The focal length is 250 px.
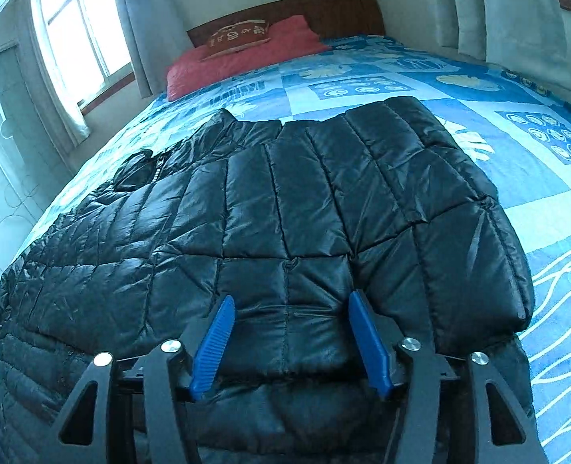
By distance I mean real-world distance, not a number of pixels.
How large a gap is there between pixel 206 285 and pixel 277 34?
1235 millimetres

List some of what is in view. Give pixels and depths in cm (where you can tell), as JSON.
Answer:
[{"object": "red pillow", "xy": [243, 62], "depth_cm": 89.3}, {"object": "black quilted puffer jacket", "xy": [291, 199]}, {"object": "blue patterned sheet", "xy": [532, 178]}, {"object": "wooden headboard", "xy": [331, 10]}]

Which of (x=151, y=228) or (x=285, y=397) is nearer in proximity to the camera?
(x=285, y=397)

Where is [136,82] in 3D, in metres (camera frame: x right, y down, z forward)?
(-1.073, -1.074, 1.282)

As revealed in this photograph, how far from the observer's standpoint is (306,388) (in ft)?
0.294

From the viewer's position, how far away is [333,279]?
115mm

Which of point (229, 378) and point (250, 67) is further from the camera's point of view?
point (250, 67)

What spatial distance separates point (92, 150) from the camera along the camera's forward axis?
5.294ft

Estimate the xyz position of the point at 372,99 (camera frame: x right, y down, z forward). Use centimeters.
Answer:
(12.0, -18.7, 29.6)

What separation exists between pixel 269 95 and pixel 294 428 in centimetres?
49.4

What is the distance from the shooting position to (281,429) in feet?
0.253

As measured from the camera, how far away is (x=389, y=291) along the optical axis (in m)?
0.103

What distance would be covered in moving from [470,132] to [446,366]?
255 millimetres

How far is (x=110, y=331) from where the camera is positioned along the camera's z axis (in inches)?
4.36

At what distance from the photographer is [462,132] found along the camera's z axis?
0.198 meters

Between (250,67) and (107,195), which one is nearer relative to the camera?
(107,195)

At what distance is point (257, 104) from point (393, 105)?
0.975ft

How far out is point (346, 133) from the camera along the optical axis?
0.181m
